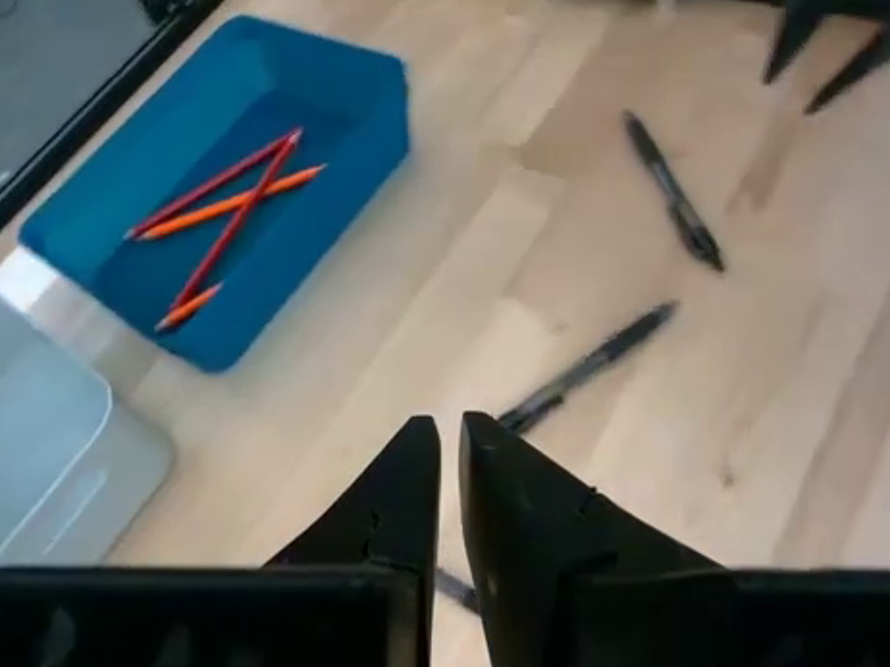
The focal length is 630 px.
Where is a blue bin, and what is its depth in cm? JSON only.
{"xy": [274, 80], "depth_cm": 54.3}
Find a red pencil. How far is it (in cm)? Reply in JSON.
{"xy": [295, 137], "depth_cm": 49.4}
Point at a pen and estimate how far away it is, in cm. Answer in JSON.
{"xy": [692, 232], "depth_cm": 38.4}
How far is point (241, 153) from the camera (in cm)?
52.4
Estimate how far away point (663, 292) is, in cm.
37.4
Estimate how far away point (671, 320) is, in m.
0.364
